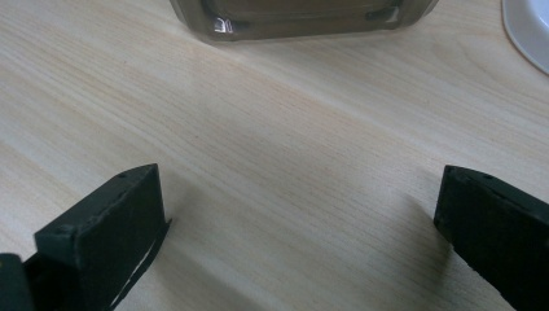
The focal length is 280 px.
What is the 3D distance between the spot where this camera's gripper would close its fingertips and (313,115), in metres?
0.027

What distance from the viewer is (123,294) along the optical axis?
0.085m

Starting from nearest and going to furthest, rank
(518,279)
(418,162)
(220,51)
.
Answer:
(518,279), (418,162), (220,51)

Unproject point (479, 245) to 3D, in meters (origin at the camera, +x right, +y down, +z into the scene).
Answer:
(0.053, 0.023, 0.072)

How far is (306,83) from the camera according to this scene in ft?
0.407

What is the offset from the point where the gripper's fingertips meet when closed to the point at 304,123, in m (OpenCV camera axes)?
(0.004, -0.022, 0.003)

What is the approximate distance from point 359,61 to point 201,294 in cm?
11.5

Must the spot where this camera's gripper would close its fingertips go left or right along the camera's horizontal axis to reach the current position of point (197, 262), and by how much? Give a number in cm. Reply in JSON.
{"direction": "left", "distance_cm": 3.4}

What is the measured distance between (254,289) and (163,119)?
0.074 meters

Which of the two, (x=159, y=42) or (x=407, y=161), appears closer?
(x=407, y=161)

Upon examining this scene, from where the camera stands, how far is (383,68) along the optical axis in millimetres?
128

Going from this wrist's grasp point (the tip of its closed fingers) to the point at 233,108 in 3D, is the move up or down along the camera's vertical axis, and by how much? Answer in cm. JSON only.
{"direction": "up", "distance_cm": 2.8}

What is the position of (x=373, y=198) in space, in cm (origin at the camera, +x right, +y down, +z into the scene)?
(3.6, 1.5, 10.1)

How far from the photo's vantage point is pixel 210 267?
0.298 feet

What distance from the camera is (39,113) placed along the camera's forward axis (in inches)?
4.58

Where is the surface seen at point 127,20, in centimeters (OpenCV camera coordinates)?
(-7.4, -6.9, 14.2)

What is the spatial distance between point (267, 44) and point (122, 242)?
10.6cm

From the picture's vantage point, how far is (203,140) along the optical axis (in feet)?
0.365

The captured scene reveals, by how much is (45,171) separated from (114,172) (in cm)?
2.6

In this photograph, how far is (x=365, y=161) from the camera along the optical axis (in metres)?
0.108

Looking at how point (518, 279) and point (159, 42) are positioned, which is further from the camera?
point (159, 42)

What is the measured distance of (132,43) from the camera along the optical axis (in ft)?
0.441

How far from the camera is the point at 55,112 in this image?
0.117 m

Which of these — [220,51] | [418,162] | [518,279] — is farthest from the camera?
[220,51]

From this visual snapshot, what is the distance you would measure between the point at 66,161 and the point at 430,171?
13.9cm

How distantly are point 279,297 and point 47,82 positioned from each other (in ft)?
0.437
